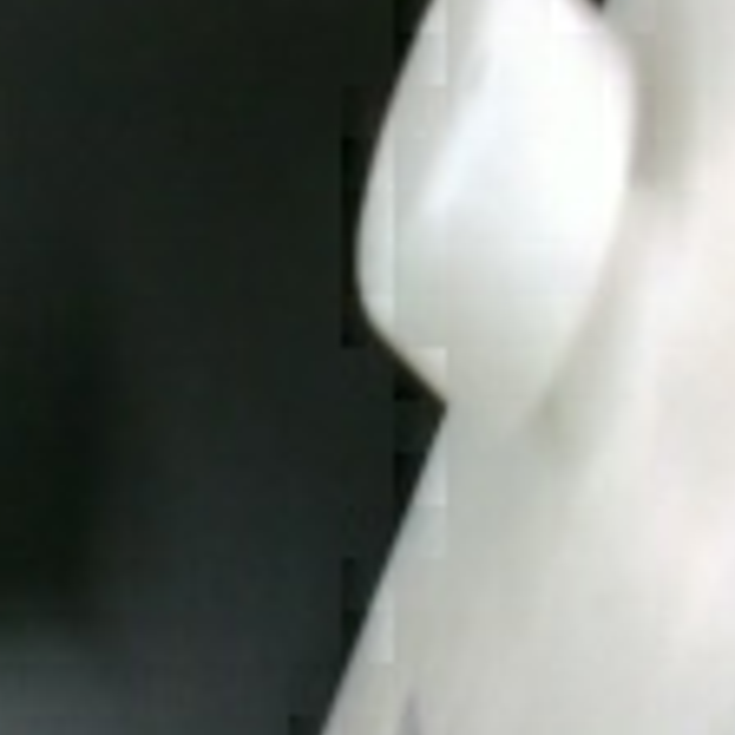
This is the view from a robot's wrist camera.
Which one is more in the foreground, the surface at [705, 200] or the surface at [390, 698]? Answer: The surface at [705, 200] is the nearer one.
Which one is more in the foreground, the surface at [239, 239] or the surface at [554, 298]? Answer: The surface at [554, 298] is the nearer one.
Which one is more in the foreground, the surface at [193, 298] or the surface at [600, 127]? Answer: The surface at [600, 127] is the nearer one.
The surface at [502, 121] is how far from the camera? Answer: I'd say 71 mm.
